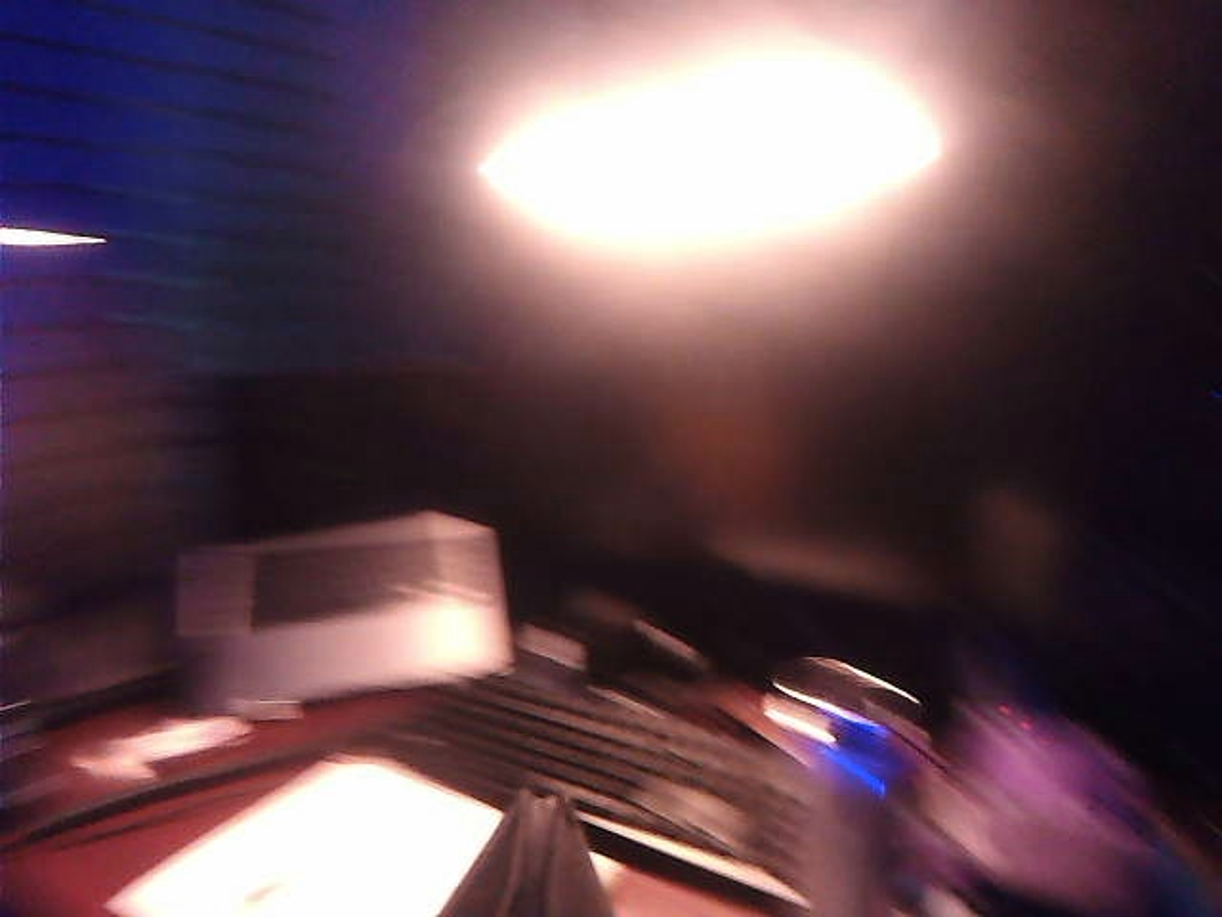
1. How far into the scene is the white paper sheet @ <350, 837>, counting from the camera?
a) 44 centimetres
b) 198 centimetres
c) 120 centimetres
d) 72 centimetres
d) 72 centimetres
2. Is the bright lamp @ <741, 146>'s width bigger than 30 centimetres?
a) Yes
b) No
b) No
